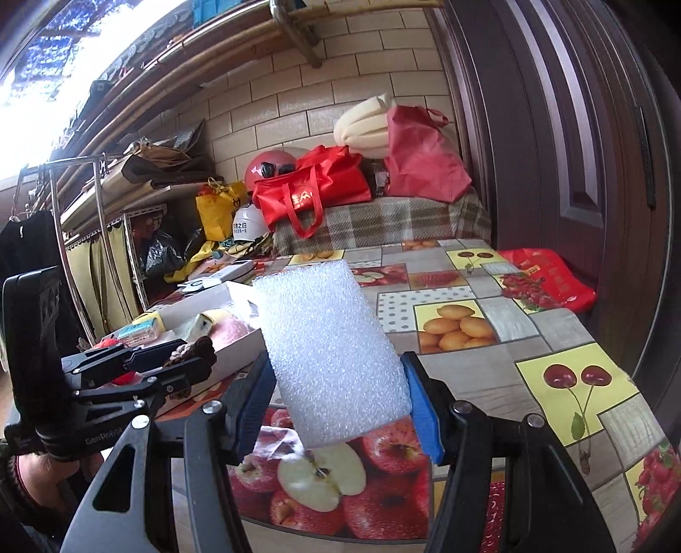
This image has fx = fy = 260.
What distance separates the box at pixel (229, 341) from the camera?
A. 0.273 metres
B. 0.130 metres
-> A
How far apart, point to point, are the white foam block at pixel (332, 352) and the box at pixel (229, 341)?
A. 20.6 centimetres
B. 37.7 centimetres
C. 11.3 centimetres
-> A
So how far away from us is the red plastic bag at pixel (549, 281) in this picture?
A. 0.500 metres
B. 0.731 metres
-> A
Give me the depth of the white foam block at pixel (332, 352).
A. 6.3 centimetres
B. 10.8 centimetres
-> B
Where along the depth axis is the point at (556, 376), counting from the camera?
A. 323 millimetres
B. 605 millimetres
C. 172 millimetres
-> C
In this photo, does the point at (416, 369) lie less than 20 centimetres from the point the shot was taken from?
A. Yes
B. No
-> A
